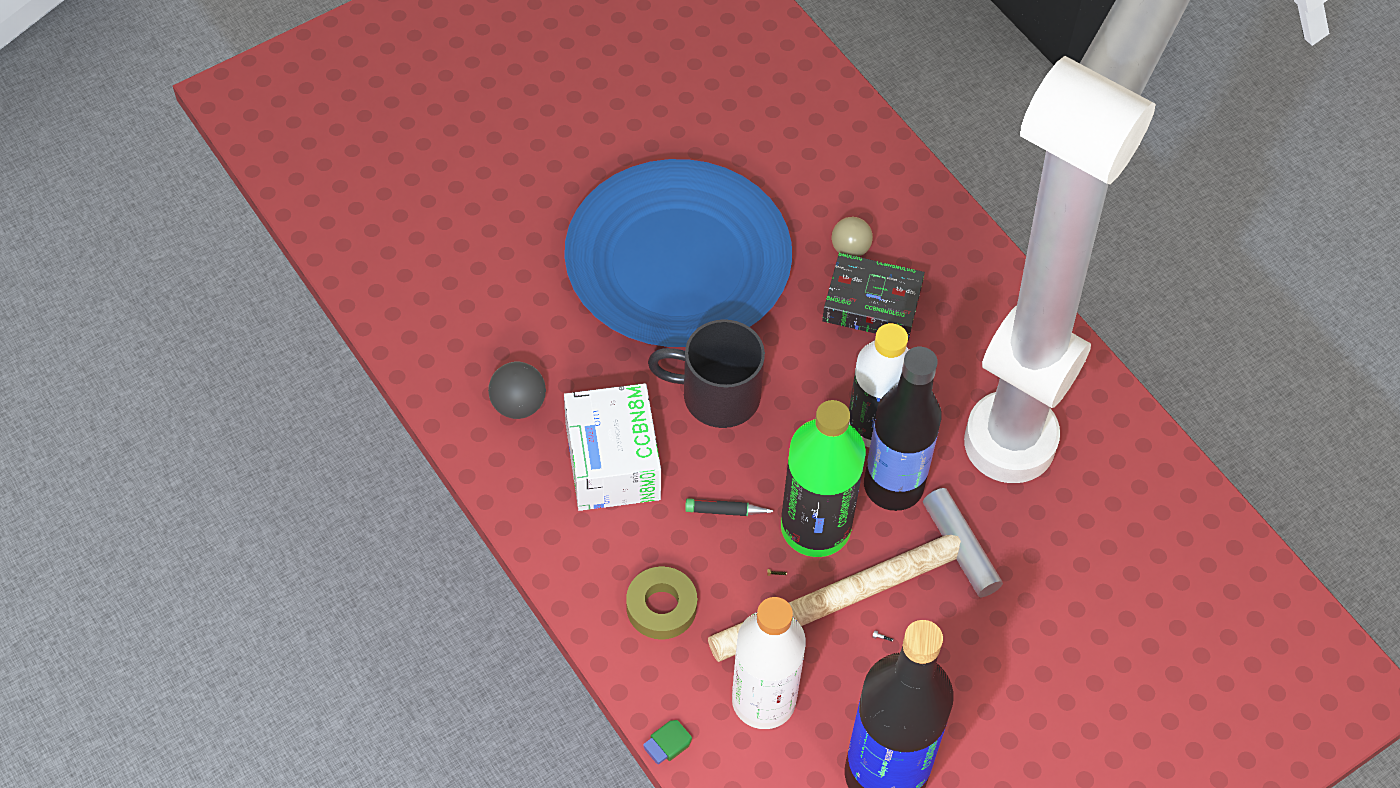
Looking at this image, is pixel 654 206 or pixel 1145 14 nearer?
pixel 1145 14

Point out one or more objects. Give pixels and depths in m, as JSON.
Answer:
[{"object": "box", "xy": [612, 447], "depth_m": 2.012}, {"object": "bottle", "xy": [901, 715], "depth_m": 1.726}]

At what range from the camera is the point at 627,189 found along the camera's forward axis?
2224 millimetres

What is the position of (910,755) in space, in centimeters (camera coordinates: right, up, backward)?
(17.8, -30.5, -177.6)

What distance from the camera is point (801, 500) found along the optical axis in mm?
1943

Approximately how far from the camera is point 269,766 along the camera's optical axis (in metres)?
2.591

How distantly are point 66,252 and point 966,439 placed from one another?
1482 mm

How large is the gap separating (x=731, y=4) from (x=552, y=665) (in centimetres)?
86.5

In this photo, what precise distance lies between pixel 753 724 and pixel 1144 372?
117.8 centimetres

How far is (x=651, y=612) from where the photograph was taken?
1973 millimetres

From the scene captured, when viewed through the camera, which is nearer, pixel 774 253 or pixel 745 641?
pixel 745 641

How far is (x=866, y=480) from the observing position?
2051mm

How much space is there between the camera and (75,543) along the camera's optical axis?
2740mm

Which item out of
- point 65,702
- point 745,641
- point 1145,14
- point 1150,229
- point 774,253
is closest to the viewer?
point 1145,14

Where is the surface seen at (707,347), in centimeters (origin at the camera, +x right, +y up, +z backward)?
(0.7, 4.6, -210.2)

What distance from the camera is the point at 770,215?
7.238ft

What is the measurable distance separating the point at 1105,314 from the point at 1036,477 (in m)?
0.937

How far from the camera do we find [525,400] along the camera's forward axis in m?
2.058
